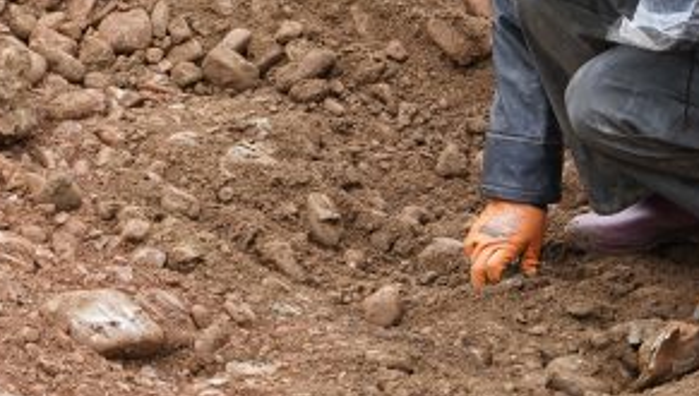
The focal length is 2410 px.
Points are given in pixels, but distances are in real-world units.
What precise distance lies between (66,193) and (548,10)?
969 mm

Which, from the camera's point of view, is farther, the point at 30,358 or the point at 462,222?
the point at 462,222

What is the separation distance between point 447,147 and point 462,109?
17 cm

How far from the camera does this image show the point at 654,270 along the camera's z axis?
452cm

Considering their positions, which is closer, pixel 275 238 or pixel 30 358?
pixel 30 358

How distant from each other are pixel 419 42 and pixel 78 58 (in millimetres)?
747

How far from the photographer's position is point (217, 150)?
4804 millimetres

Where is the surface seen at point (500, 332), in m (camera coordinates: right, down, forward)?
(0.27, 0.24, 4.28)

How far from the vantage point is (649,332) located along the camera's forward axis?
13.7 feet

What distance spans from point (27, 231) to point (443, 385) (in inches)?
33.8

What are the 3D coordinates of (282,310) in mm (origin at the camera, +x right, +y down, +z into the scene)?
(-120, 202, 4332)

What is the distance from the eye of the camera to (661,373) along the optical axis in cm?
408

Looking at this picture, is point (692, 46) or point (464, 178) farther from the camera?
point (464, 178)

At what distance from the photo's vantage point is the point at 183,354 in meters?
4.12

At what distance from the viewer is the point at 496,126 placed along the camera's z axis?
4.58 meters

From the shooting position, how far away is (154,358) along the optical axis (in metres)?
4.10

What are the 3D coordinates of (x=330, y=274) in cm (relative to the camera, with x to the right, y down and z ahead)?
(-4, 15, 456)

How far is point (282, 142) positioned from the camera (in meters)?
4.90

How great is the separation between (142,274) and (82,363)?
0.41m

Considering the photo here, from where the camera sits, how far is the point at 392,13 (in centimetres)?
529

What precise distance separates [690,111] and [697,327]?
0.39m
